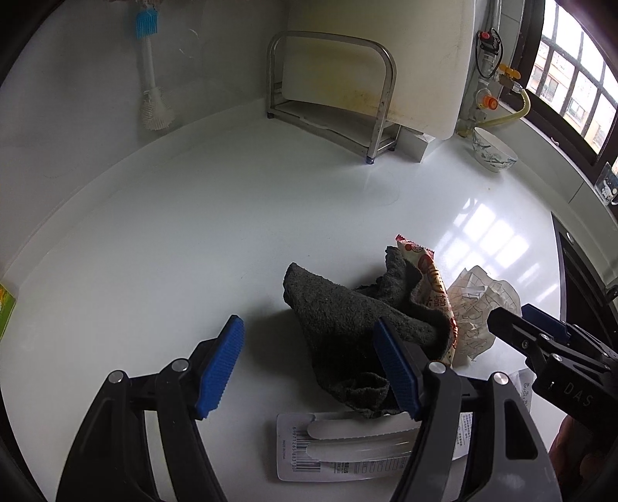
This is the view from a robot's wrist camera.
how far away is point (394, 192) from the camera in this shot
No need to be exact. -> About 27 centimeters
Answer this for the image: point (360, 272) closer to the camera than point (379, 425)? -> No
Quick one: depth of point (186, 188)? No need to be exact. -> About 25 centimeters
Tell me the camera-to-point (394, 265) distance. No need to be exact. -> About 16 centimeters
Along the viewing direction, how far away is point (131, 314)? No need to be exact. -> About 16 centimeters
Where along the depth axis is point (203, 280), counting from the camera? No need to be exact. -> About 19 centimeters
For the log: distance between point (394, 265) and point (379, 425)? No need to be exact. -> About 11 centimeters
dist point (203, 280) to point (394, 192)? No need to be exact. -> About 24 centimeters
